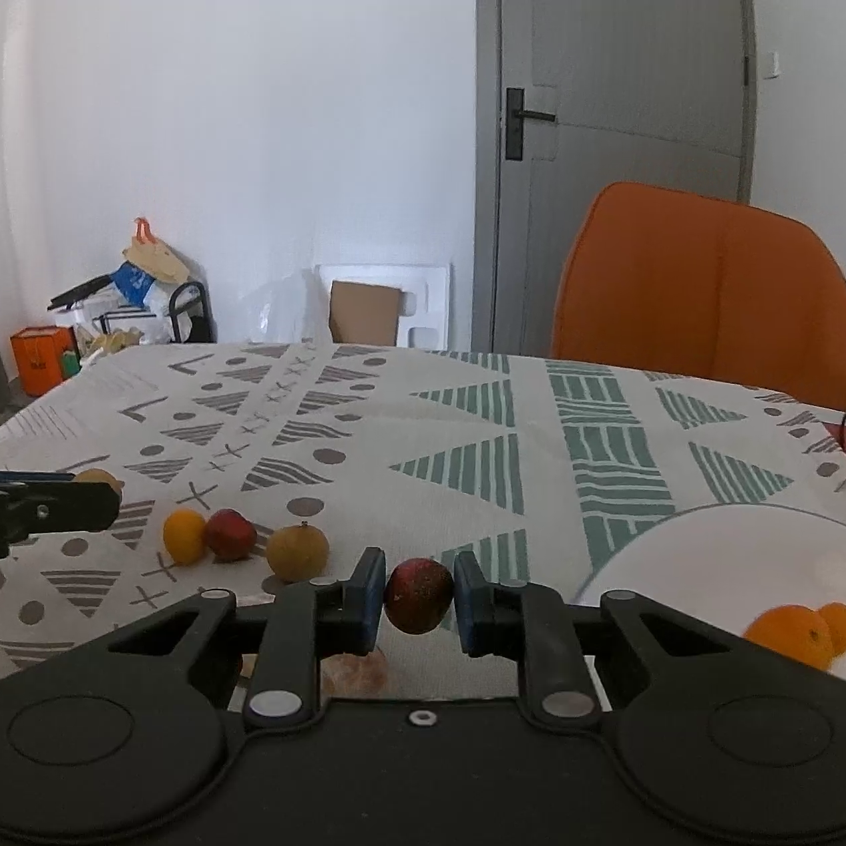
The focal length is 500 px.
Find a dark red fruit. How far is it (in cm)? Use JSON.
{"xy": [417, 598], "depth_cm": 11.6}
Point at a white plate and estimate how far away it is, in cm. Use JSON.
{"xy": [722, 565], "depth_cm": 17.6}
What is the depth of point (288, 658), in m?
0.067
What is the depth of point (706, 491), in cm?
25.3
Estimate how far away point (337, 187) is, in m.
1.450
